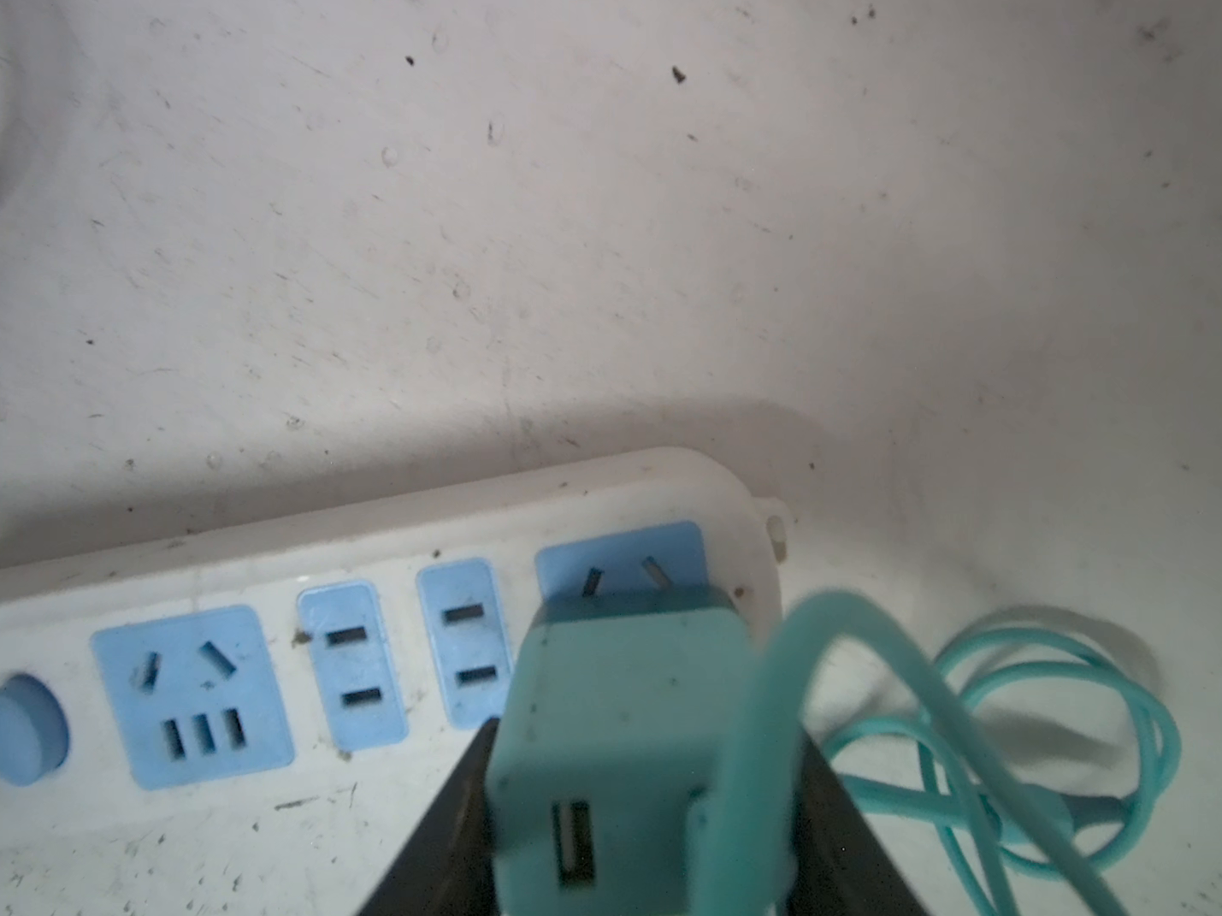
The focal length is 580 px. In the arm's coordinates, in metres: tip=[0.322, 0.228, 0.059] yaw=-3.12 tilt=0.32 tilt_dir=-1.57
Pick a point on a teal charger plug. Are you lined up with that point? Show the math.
Teal charger plug: at (631, 669)
Where the gripper would land: (637, 745)
Gap right in the picture: about -0.001 m
Gap up in the picture: about 0.013 m
Picture right, in the arm's axes = (cos(yaw), sin(yaw)) = (cos(-3.12), sin(-3.12)) = (-1.000, -0.022)
Picture up, in the arm's axes = (-sin(yaw), cos(yaw)) = (0.022, -1.000)
Move = gap right * picture right + gap up * picture up = -0.001 * (-1.000, -0.022) + 0.013 * (0.022, -1.000) = (0.001, -0.013) m
New position = tip + move = (0.322, 0.228) + (0.001, -0.013) = (0.323, 0.215) m
Length of the move = sqrt(0.001^2 + (-0.013)^2) = 0.013 m
Lined up (within 0.02 m)? 0.013 < 0.02, so yes
